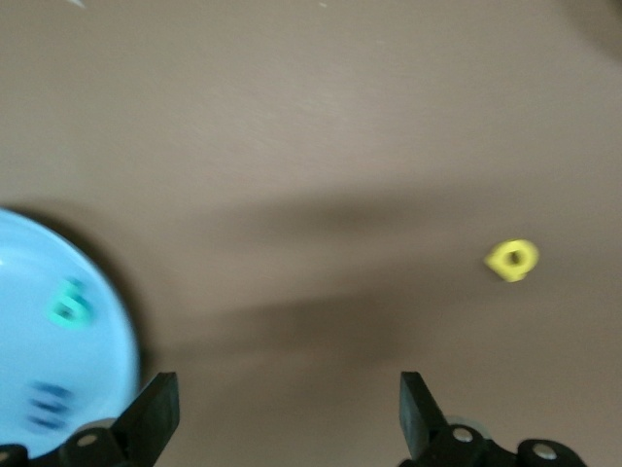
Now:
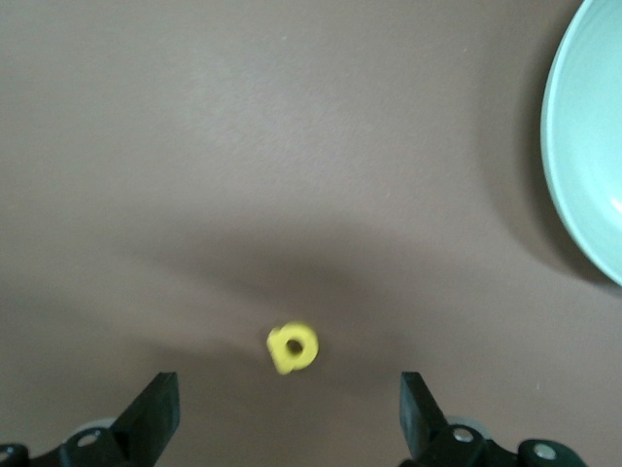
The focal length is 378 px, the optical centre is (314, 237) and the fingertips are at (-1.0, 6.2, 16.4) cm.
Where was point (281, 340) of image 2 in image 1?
[499, 256]
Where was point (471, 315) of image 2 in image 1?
out of view
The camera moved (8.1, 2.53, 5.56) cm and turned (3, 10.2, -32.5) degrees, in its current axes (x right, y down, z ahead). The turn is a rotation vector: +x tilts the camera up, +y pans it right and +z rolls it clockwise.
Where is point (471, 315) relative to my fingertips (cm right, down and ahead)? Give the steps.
Match in image 1: out of view, so can't triangulate
Depth ≈ 22.0 cm
Right of the camera ≈ 9.3 cm
Down from the camera ≈ 4.6 cm
Offset = (right, down, depth) − fingertips = (9.3, 4.6, 22.0) − (-1.0, 6.2, 16.4) = (10.3, -1.6, 5.6) cm
Is that point where the fingertips would close? no
